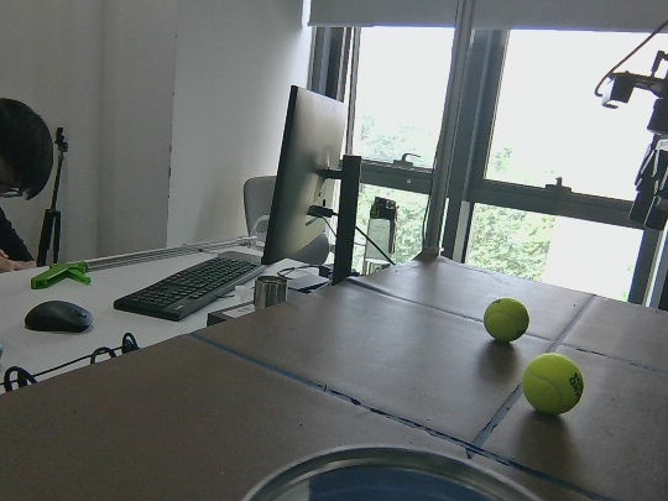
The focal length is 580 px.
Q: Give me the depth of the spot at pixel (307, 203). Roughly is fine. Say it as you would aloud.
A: One hundred seventeen centimetres
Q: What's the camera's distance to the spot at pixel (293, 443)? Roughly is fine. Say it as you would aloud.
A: Fifty-four centimetres
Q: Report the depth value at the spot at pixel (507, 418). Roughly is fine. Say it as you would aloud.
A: Sixty-three centimetres
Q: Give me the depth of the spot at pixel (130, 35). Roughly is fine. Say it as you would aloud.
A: Two hundred twenty-eight centimetres
